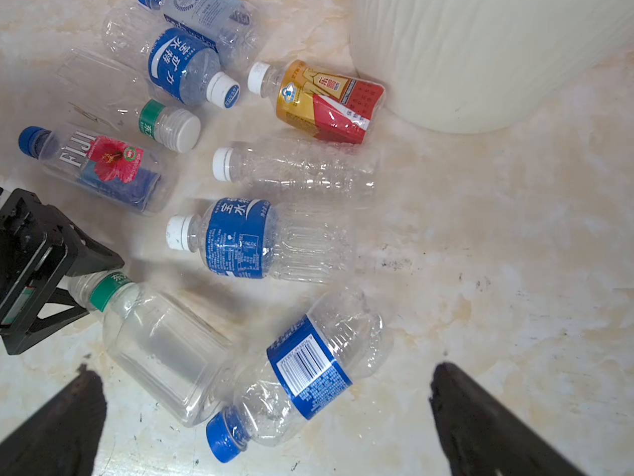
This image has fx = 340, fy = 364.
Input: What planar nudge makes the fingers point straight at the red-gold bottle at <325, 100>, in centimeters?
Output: 5.7 centimeters right, 1.8 centimeters up
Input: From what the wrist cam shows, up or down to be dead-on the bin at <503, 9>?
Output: up
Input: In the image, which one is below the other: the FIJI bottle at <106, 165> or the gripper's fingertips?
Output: the gripper's fingertips
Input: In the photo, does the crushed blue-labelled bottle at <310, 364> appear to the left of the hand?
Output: no
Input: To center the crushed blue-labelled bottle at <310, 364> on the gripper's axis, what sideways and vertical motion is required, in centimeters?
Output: 3.3 centimeters right, 12.6 centimeters down
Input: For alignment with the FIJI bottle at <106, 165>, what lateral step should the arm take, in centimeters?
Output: 14.9 centimeters left
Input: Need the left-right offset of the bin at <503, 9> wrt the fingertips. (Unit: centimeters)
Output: 14.4 centimeters right
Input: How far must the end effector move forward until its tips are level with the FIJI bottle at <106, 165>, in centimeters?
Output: 23.8 centimeters
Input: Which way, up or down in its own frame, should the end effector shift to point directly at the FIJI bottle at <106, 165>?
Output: down
